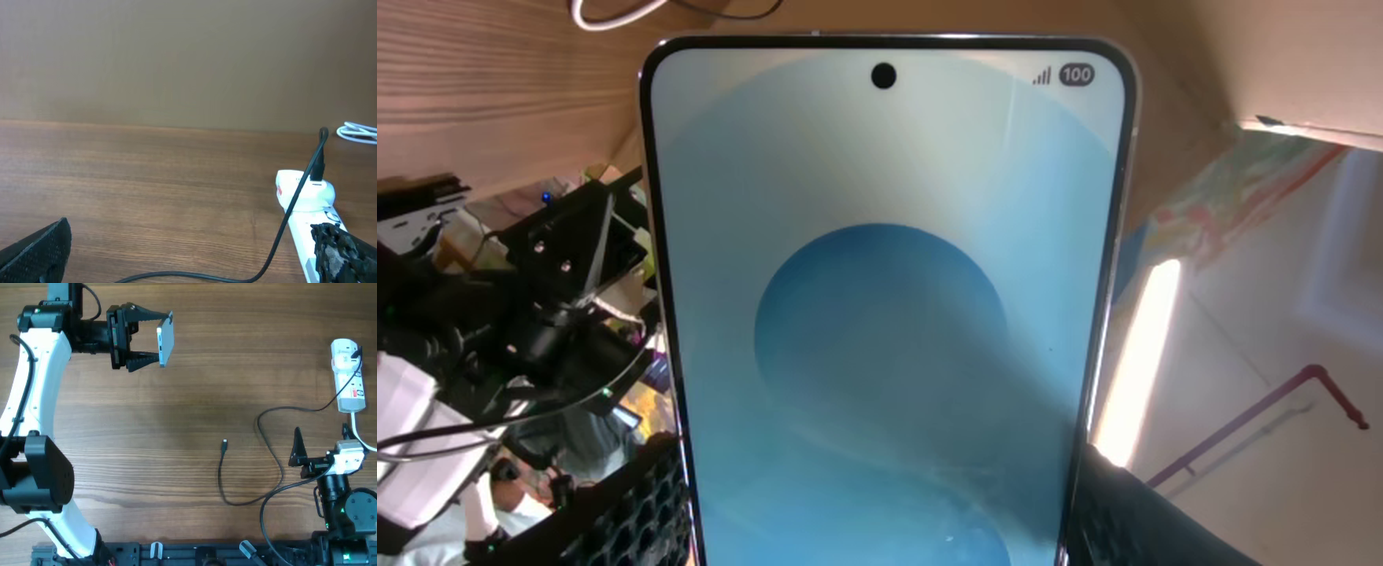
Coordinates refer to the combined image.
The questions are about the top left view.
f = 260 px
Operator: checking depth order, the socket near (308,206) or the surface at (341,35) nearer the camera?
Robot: The socket near (308,206).
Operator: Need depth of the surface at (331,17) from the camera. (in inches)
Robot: 19.8 inches.
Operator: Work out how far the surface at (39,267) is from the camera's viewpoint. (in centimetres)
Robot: 7.8 centimetres.
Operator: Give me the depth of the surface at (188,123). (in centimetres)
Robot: 63.7 centimetres.
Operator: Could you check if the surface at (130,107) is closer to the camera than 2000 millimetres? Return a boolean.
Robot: True
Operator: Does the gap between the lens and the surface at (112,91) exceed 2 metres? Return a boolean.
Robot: False
